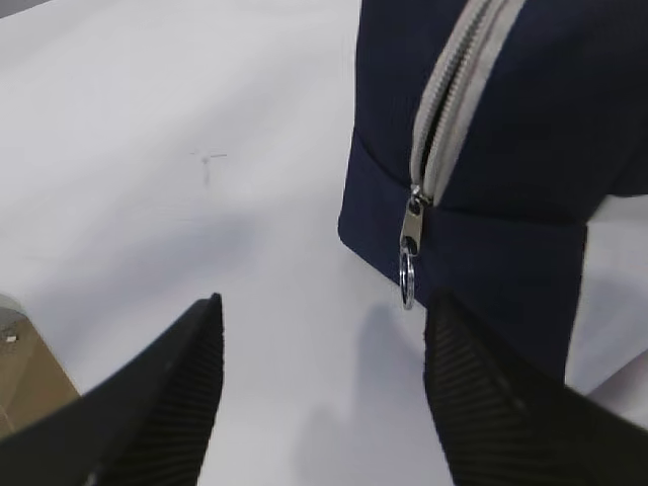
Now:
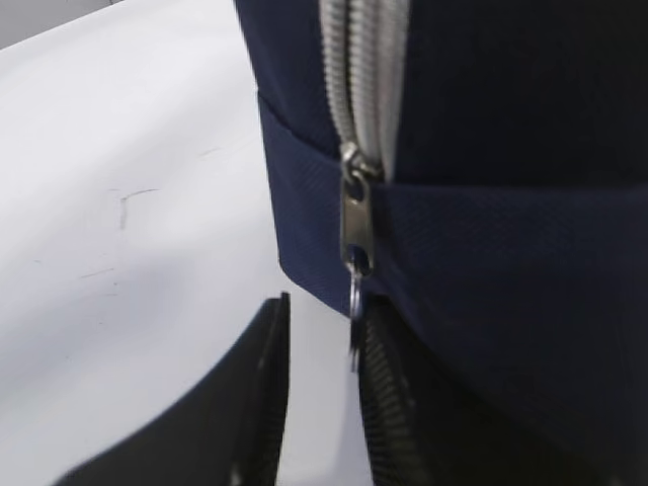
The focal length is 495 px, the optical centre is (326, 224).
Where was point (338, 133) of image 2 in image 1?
[411, 178]
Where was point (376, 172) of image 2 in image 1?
[428, 201]
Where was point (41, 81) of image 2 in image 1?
[116, 33]
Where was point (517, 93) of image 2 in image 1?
[511, 180]
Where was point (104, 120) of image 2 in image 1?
[180, 83]
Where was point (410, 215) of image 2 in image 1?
[444, 225]
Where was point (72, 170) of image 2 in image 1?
[158, 127]
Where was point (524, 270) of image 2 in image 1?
[503, 264]
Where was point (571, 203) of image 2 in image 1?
[532, 233]
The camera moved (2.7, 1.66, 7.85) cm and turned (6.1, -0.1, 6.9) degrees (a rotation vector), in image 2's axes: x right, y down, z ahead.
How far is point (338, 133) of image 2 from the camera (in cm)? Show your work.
In image 1: (411, 178)
Lens distortion: small
Corrected for the turn = (411, 178) rotated by (-6.1, 0.1, -6.9) degrees = (408, 221)
Disparity in y = 221 - 133 = 88 px
Pixels from centre = 221 - 224 = -3 px
Depth = (focal length × move down - pixels from centre × move ahead) / disparity = (495 × 1.66 - (-3) × 7.85) / 88 = (821.7 - (-23.55)) / 88 = 845.25 / 88 = 9.6 cm
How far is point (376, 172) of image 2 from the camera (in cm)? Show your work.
In image 1: (428, 201)
Lens distortion: small
Corrected for the turn = (428, 201) rotated by (-6.1, 0.1, -6.9) degrees = (429, 241)
Disparity in y = 241 - 172 = 69 px
Pixels from centre = 241 - 224 = 17 px
Depth = (focal length × move down - pixels from centre × move ahead) / disparity = (495 × 1.66 - 17 × 7.85) / 69 = (821.7 - 133.45) / 69 = 688.25 / 69 = 10.0 cm
